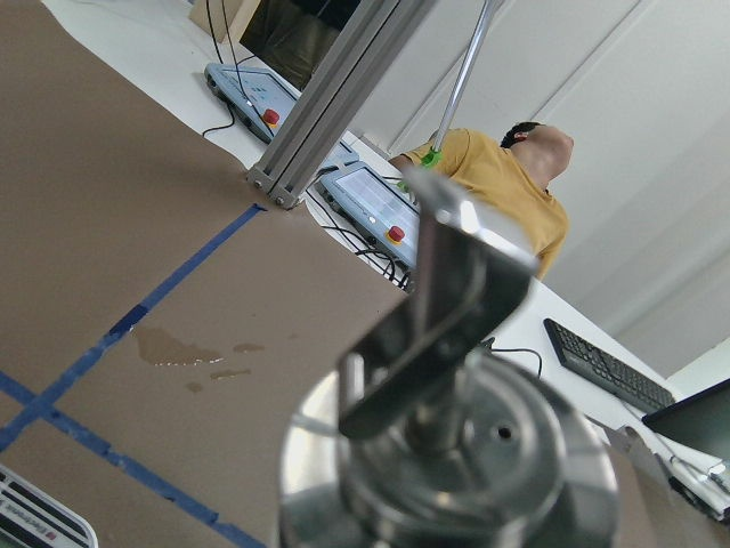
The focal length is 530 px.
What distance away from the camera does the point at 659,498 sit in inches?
28.20

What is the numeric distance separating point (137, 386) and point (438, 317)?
0.950 ft

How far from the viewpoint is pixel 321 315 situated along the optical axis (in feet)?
1.797

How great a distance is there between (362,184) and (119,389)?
2.465 ft

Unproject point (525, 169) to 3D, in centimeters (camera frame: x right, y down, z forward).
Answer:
(48.3, -31.2, 160.5)

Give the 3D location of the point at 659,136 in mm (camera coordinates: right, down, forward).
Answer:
(1276, -590, 2289)

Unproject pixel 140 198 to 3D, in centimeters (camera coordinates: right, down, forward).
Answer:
(-21.6, -7.1, 50.6)

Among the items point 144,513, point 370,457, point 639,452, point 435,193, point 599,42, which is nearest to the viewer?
point 435,193

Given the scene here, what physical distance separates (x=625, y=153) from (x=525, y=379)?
2476 mm

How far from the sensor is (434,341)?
15.2 cm

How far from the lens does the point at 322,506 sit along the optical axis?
6.74 inches

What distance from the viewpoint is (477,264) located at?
139mm

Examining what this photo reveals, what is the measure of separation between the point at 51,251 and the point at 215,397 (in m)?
0.167

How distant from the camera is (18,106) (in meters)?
0.490

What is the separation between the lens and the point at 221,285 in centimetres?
48.8

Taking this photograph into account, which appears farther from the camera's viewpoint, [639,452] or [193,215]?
[639,452]

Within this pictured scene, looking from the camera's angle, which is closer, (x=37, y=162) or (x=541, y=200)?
(x=37, y=162)

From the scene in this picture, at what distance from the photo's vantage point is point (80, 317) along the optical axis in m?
0.377

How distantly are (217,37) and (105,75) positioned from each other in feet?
2.107

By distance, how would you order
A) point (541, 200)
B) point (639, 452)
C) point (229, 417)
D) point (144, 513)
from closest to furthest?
point (144, 513), point (229, 417), point (639, 452), point (541, 200)

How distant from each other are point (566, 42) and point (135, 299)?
7.451ft

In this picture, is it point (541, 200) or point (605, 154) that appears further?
point (605, 154)

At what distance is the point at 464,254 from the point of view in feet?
0.455
